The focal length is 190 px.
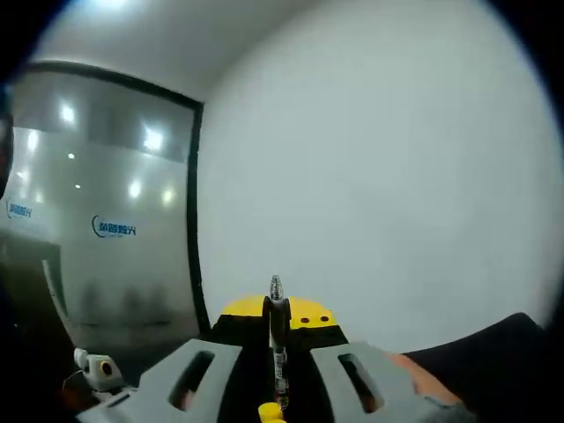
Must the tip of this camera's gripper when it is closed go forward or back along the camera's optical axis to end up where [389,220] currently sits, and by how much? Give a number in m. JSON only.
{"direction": "forward", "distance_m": 0.244}

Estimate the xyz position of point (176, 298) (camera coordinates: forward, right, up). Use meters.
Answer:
(0.737, -0.506, -0.428)

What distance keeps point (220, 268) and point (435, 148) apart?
85.2 cm

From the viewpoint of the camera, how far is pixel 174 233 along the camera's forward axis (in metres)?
0.85

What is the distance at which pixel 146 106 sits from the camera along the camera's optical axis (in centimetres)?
84.6

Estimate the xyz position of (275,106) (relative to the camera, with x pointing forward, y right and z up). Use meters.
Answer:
(0.661, -0.020, 0.417)

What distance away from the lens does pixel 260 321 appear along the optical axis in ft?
0.26

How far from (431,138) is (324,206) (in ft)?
1.11

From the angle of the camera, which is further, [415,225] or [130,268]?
[130,268]

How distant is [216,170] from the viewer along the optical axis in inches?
34.01

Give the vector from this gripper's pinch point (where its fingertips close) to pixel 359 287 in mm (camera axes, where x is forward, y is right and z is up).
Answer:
(266, 180, -130)

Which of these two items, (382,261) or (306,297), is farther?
(306,297)

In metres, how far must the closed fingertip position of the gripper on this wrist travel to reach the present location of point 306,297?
0.41

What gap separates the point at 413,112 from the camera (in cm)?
33.7

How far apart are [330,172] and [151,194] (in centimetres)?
86.6

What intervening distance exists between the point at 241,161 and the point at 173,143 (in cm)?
60.1

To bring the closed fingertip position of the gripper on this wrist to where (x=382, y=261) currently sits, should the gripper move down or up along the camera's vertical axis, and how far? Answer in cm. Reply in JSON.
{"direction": "down", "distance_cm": 6.0}

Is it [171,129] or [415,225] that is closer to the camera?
[415,225]

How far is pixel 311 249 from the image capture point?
492mm

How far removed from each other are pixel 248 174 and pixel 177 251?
54.4cm

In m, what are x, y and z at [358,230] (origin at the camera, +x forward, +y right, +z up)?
(0.419, 0.186, -0.047)

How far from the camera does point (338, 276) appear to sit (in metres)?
0.43

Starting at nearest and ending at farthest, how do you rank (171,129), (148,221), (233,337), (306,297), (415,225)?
(233,337) → (415,225) → (306,297) → (148,221) → (171,129)

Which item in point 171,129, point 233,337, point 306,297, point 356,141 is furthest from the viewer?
point 171,129

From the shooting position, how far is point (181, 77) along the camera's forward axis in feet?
3.12

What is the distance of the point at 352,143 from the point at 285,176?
0.24 metres

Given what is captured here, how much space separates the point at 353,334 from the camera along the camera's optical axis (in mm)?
375
